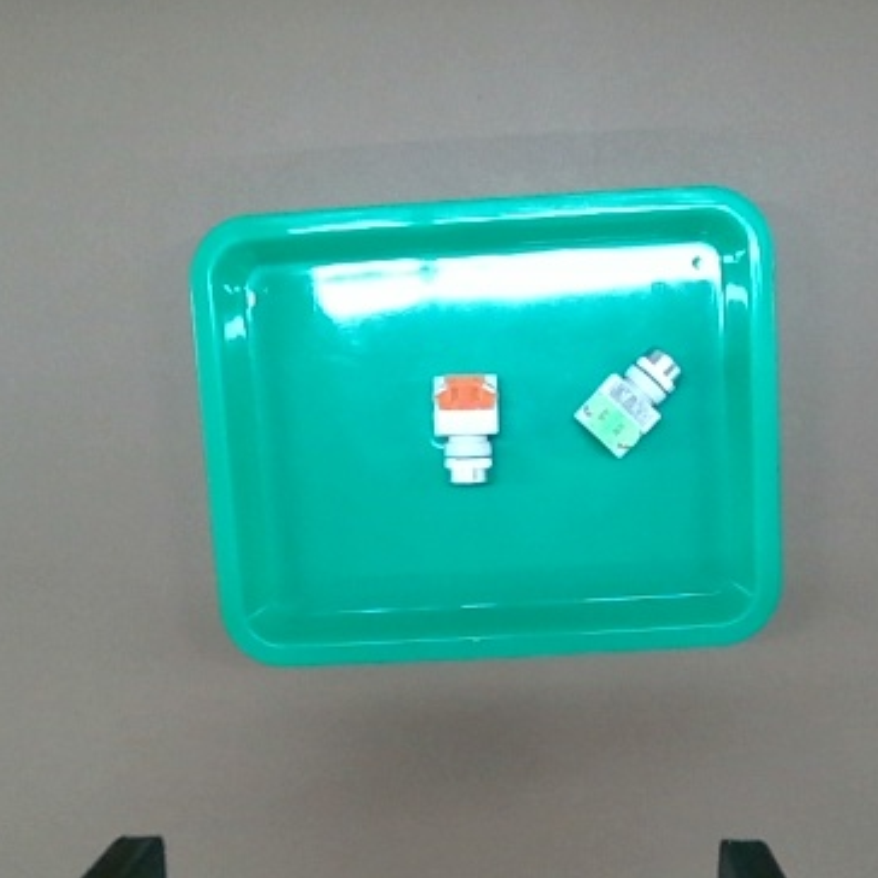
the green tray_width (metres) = 0.330
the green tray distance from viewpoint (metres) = 0.563
